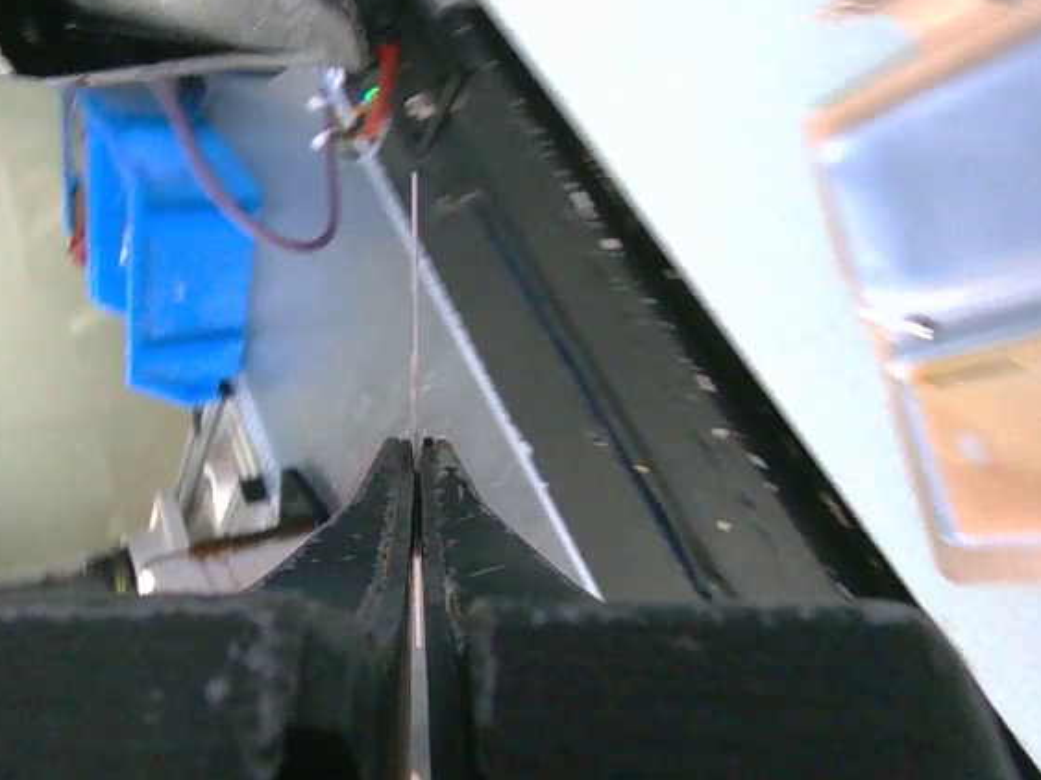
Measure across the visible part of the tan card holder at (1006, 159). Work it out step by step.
Actual span ~ 16.7 cm
Edge pixels: (1004, 0), (1004, 579)
Apparent span = 579 - 0 = 579 px
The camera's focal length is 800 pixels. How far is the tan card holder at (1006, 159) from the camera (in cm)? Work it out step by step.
Depth = focal length * actual span / apparent span = 800 * 16.7 / 579 = 23.1 cm
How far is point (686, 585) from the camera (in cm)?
33.9
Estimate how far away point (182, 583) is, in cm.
52.3
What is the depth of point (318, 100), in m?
0.569
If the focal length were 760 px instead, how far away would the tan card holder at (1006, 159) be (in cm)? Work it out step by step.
Depth = focal length * actual span / apparent span = 760 * 16.7 / 579 = 21.9 cm
